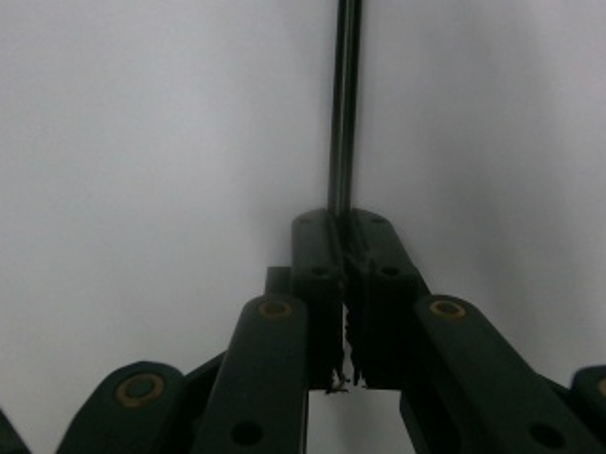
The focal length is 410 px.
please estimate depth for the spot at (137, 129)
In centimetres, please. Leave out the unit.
10.4
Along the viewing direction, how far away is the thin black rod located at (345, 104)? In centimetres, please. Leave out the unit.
10.3
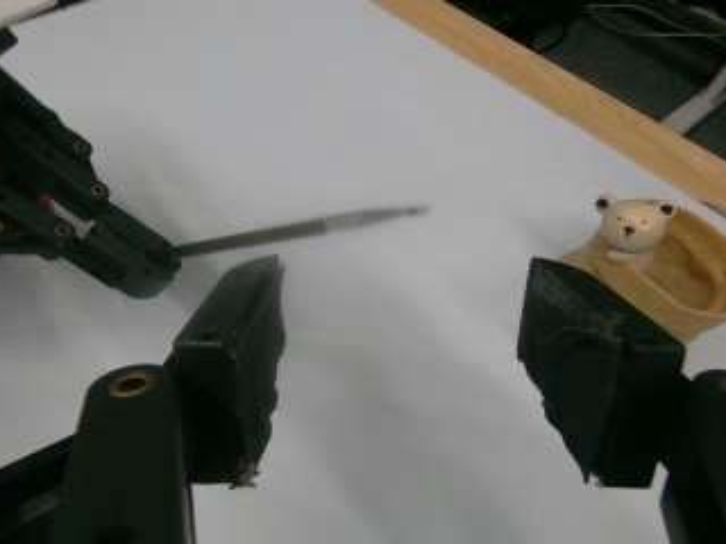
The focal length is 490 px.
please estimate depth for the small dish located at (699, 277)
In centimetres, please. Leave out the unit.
28.2
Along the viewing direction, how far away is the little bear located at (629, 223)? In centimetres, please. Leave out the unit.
23.8
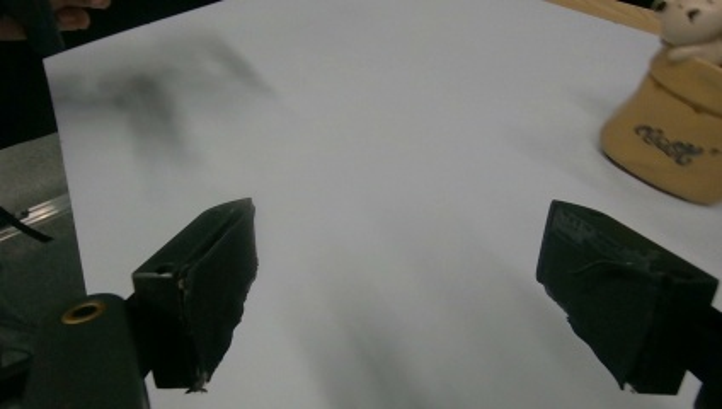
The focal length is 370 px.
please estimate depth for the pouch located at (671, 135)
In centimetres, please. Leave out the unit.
20.1
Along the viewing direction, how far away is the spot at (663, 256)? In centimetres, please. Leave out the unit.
6.7
